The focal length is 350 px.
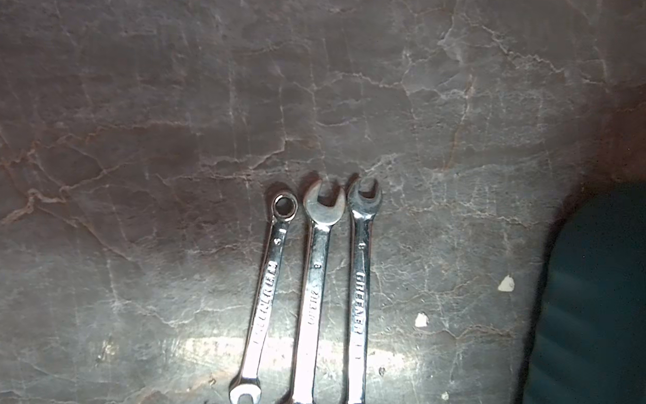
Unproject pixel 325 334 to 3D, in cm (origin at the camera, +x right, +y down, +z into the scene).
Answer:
(0.0, 6.2, 16.9)

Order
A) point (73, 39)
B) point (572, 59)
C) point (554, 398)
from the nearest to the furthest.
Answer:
1. point (73, 39)
2. point (554, 398)
3. point (572, 59)

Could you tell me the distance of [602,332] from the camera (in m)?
0.148

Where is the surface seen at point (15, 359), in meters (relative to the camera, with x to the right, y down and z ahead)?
(-0.135, 0.065, 0.133)

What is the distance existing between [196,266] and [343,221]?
2.77 inches

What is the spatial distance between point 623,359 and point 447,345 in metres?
0.067

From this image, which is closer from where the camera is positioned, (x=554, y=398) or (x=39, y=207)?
(x=39, y=207)

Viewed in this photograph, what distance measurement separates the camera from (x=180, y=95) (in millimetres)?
142

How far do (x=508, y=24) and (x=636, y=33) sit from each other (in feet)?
0.229

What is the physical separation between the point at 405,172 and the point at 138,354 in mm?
147

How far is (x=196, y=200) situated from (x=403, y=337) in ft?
0.394

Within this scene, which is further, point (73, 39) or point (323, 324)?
point (323, 324)

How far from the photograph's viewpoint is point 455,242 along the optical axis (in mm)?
180

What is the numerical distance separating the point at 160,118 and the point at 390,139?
102 mm

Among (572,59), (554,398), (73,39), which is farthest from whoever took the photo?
(572,59)

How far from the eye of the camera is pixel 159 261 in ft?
0.476

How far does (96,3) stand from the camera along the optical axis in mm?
131

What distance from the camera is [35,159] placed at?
129 mm

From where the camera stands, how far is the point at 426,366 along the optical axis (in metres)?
0.183

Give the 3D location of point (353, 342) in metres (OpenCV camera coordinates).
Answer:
(0.014, 0.065, 0.168)

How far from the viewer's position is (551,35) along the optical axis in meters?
0.182

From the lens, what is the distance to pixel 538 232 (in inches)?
7.54
